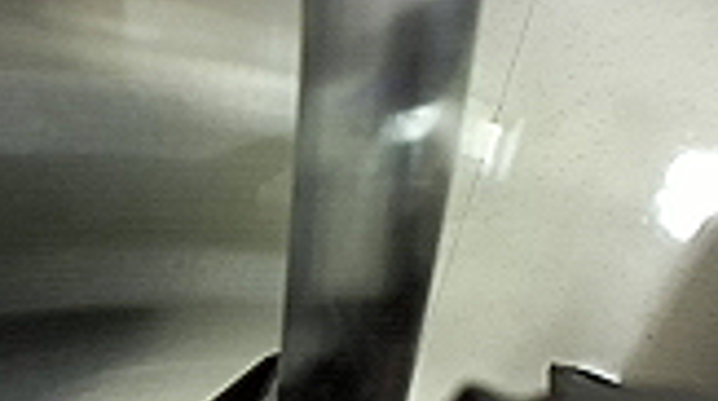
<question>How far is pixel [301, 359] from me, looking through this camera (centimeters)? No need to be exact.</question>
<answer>9 cm.</answer>
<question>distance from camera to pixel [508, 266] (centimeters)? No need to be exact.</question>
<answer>77 cm.</answer>
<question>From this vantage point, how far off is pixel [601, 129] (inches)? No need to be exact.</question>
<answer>28 in.</answer>
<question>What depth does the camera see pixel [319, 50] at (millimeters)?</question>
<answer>70 mm.</answer>
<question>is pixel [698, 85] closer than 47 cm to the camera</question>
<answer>No.</answer>
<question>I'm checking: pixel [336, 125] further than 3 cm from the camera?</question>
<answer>Yes.</answer>
